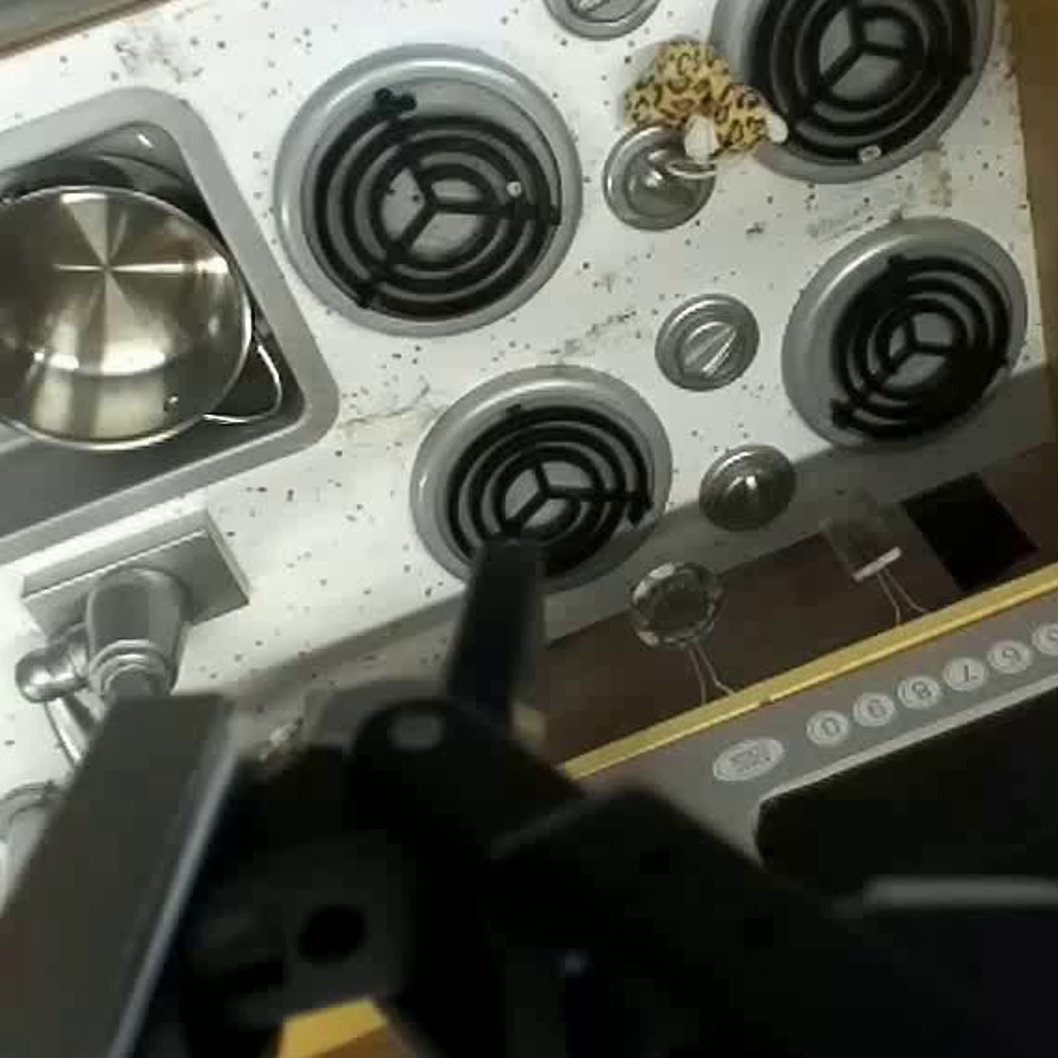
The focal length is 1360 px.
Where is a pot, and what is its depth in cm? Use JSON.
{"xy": [92, 315], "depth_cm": 59.6}
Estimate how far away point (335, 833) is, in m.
0.11
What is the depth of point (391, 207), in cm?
59.2
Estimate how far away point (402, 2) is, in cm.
55.9
